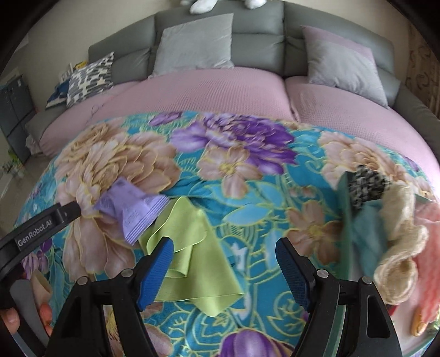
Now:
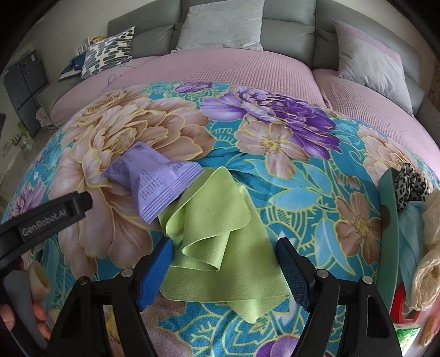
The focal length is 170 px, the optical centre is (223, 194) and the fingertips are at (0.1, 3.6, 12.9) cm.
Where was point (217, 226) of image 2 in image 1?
[181, 242]
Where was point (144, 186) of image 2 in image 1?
[126, 217]
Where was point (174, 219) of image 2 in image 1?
[151, 240]
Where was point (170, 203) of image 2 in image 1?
[146, 228]
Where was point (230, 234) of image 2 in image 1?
[192, 247]
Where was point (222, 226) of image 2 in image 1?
[185, 242]
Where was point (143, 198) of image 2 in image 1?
[126, 226]
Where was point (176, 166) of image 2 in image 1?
[149, 199]
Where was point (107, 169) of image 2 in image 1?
[98, 202]
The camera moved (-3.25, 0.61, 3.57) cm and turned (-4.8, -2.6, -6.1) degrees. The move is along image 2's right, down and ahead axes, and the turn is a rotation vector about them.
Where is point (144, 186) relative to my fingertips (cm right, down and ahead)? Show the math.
Match in image 1: (126, 217)
Lens distortion: too large to triangulate
Depth ≈ 11.8 cm
Right of the camera ≈ -5.9 cm
Down from the camera ≈ -0.6 cm
Offset = (right, down, depth) - fingertips = (-5.9, -0.6, 11.8) - (0.1, 3.6, 12.9) = (-6.0, -4.2, -1.1) cm
If I closed now, would that point be between the fingertips? no
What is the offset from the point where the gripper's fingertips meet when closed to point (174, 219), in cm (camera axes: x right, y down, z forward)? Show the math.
Match in image 1: (151, 240)
Lens distortion: too large to triangulate
Depth ≈ 11.9 cm
Right of the camera = (x - centre x) × depth / focal length = (174 - 223) × 11.9 / 170 = -3.4 cm
Down from the camera = (y - centre y) × depth / focal length = (219 - 194) × 11.9 / 170 = 1.8 cm
Offset = (right, down, depth) - fingertips = (-3.4, 1.8, 11.9) - (0.1, 3.6, 12.9) = (-3.5, -1.8, -1.0) cm
If I closed now, would that point be between the fingertips? no
